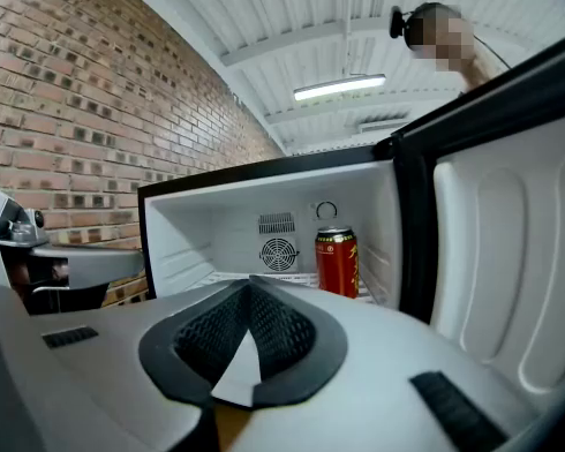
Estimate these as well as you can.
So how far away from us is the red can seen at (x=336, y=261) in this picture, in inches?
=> Approx. 10.1 in.
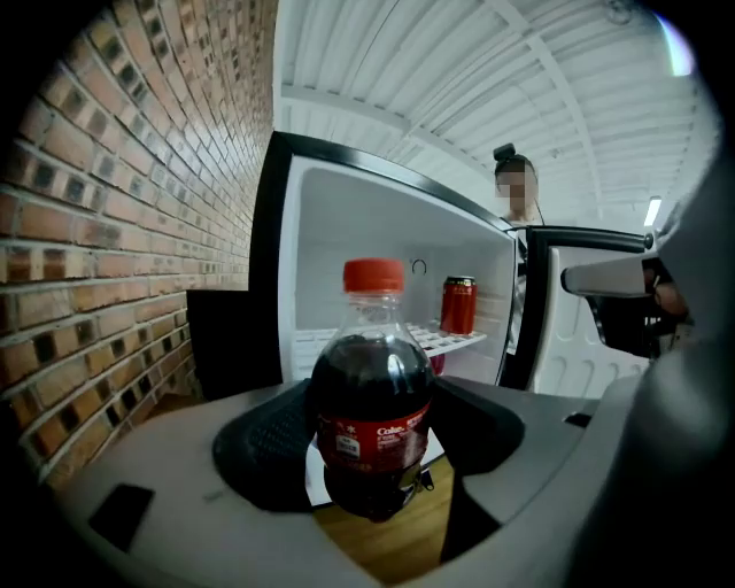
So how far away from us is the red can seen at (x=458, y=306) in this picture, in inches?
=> Approx. 11.7 in.
